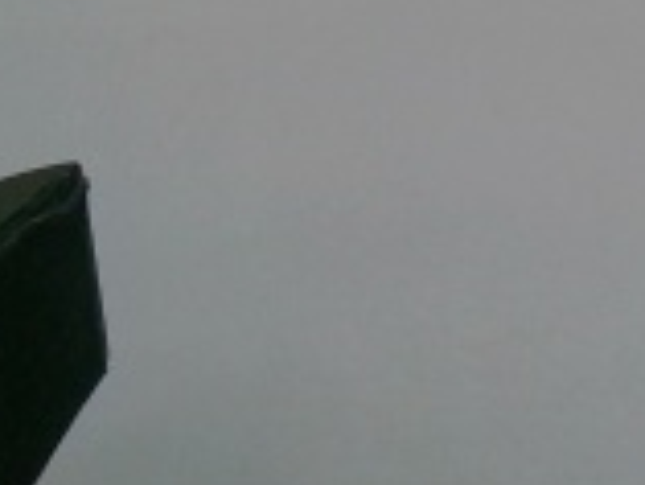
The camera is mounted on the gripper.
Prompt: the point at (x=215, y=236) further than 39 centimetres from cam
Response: No.

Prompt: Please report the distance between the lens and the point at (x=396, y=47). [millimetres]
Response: About 289 millimetres.

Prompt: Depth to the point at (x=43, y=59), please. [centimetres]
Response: About 27.7 centimetres.

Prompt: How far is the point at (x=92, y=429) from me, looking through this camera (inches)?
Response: About 7.2 inches.

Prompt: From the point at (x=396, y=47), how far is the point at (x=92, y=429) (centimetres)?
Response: About 16.1 centimetres.

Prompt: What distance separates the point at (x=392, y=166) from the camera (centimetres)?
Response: About 24.2 centimetres.

